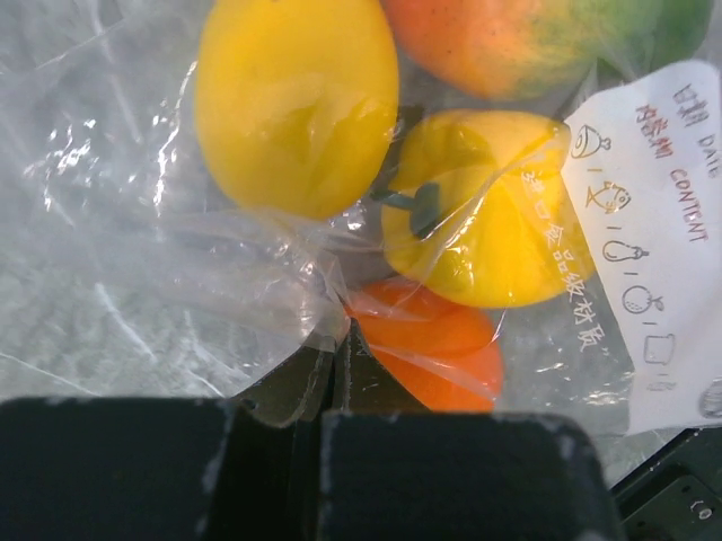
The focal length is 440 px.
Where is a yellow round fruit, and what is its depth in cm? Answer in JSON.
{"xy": [482, 228], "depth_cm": 13.1}
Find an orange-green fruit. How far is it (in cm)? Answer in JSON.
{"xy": [502, 50], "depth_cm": 13.4}
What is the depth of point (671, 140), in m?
0.107
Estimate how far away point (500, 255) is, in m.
0.132
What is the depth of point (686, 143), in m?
0.106
